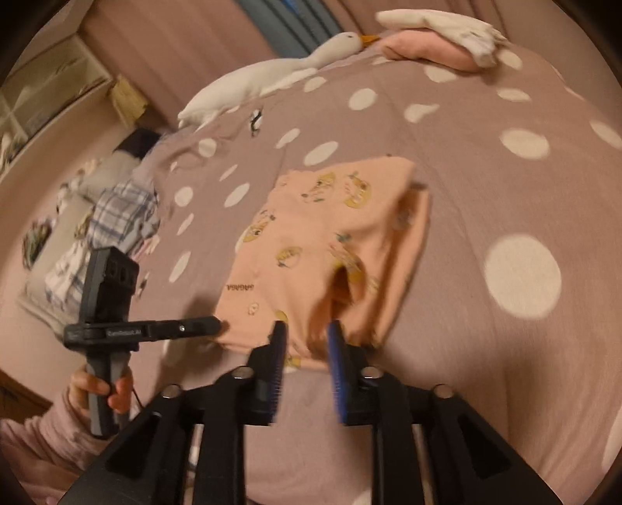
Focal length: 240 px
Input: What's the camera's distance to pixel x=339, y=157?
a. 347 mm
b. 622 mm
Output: a. 347 mm
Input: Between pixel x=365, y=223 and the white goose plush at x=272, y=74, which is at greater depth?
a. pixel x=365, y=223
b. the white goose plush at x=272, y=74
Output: b. the white goose plush at x=272, y=74
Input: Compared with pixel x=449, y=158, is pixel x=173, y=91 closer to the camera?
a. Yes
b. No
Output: b. No
